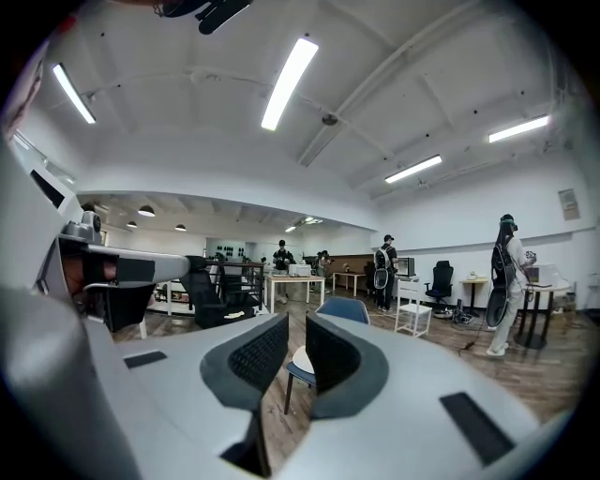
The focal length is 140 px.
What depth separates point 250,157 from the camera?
251.6 cm

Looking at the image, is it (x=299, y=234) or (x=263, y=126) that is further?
(x=299, y=234)

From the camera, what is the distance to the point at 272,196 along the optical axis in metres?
2.651

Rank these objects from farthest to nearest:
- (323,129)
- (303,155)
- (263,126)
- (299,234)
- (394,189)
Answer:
(299,234), (394,189), (303,155), (323,129), (263,126)

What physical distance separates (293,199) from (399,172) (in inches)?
85.27

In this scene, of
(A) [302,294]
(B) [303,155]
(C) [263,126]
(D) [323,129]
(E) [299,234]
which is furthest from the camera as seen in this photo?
(E) [299,234]

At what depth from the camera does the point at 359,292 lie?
15.094ft

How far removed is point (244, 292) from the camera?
165.7 centimetres

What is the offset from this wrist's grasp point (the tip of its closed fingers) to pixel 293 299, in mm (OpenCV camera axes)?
(-150, 1520, 3580)

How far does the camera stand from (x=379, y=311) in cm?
264.6

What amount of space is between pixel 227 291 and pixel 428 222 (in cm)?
442.7

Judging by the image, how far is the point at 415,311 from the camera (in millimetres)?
1449

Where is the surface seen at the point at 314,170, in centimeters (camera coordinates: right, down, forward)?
(35.6, -172.0, 315.6)

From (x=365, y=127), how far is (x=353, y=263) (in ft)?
13.938

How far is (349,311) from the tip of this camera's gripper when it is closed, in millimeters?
989

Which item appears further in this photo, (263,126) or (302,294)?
(302,294)

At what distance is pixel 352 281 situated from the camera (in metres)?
5.059

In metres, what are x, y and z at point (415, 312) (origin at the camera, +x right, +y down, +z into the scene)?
(1.520, 0.928, 1.425)

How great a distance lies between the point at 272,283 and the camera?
2.460 m

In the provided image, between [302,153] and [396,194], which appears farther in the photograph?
[396,194]

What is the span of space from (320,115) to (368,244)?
392.7 cm

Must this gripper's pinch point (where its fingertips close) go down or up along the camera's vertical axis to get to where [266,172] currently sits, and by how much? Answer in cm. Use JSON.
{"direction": "up", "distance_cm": 144.2}

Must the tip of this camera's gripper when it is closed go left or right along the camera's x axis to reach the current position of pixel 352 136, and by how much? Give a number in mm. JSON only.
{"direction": "right", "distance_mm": 1003}

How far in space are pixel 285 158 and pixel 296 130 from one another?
2.323 ft

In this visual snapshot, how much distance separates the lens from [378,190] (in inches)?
146.34

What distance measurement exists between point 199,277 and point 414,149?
4.216 metres

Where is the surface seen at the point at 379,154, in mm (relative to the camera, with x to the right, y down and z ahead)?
(1691, -1868, 2488)
